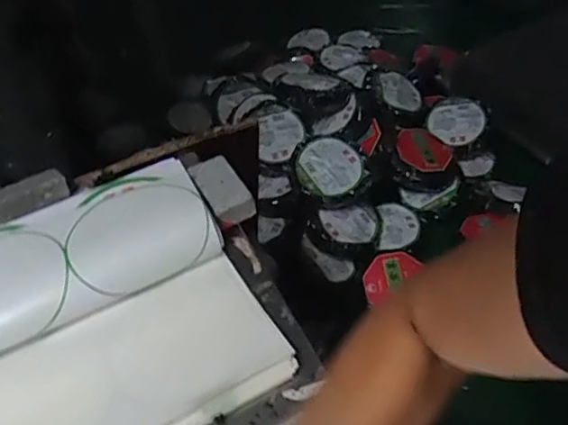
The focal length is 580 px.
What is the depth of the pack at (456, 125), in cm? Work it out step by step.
Opposite edges: (426, 121), (487, 121)
True size ≈ 16.3 cm
Apparent size = 487 - 426 = 61 px
Distance from the camera = focal length * true size / apparent size = 580 * 16.3 / 61 = 155.0 cm
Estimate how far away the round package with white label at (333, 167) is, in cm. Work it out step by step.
Opposite edges: (295, 167), (363, 167)
True size ≈ 15.7 cm
Apparent size = 363 - 295 = 68 px
Distance from the camera = focal length * true size / apparent size = 580 * 15.7 / 68 = 133.9 cm
